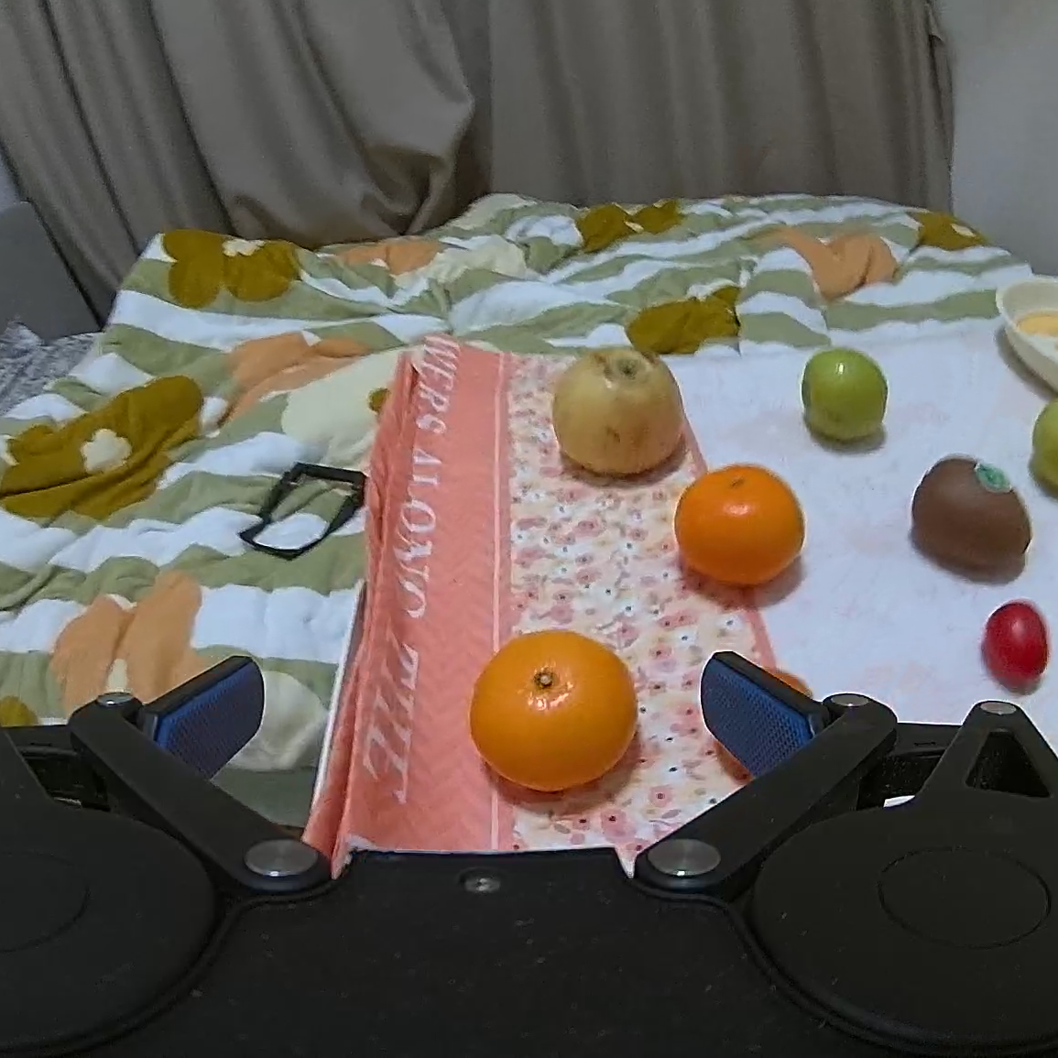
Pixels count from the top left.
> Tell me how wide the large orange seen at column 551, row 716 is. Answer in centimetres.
5.7
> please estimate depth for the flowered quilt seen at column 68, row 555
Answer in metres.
0.726
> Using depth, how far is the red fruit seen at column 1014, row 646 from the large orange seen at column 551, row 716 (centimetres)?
19.2
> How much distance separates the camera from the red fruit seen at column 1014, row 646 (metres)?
0.211
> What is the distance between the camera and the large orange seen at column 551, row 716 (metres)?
0.216
